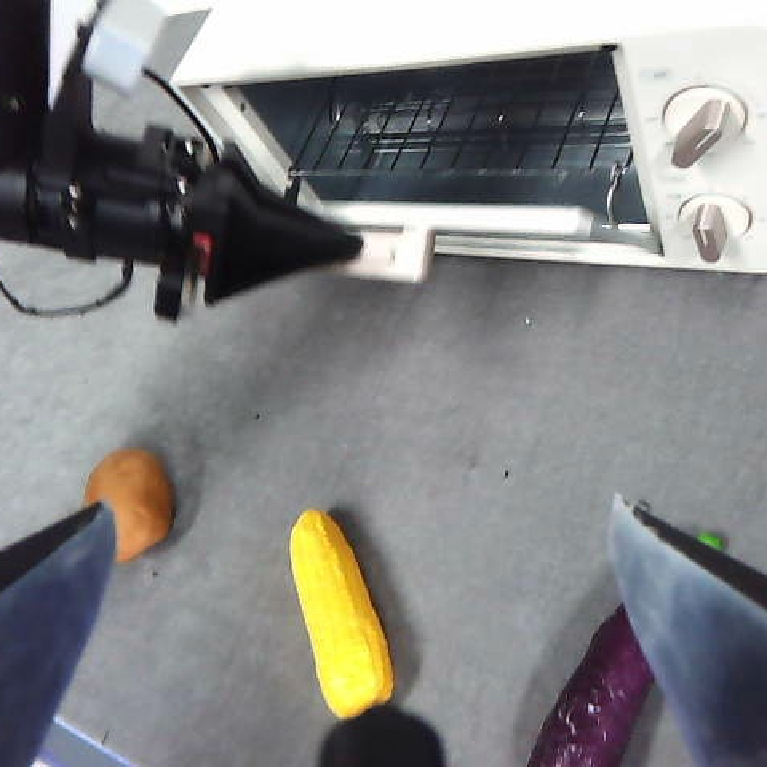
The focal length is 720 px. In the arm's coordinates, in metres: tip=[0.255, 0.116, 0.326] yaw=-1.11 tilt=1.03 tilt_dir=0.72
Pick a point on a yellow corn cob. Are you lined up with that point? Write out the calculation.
Yellow corn cob: pixel (344, 623)
Where the gripper would land, going straight down: (589, 744)
Error right in the image ≈ -0.130 m
Error up in the image ≈ 0.069 m
Image right, in the arm's axes = (cos(yaw), sin(yaw)) = (cos(-1.11), sin(-1.11)) = (0.445, -0.896)
Image up, in the arm's axes = (-sin(yaw), cos(yaw)) = (0.896, 0.445)
Move = error right × image right + error up × image up = -0.130 × (0.445, -0.896) + 0.069 × (0.896, 0.445) = (0.004, 0.147) m
Target = tip + move = (0.255, 0.116) + (0.004, 0.147) = (0.259, 0.263) m
Distance to move = √(0.004² + 0.147²) = 0.147 m
Lined up (within 0.02 m)? 0.147 ≥ 0.02, so no
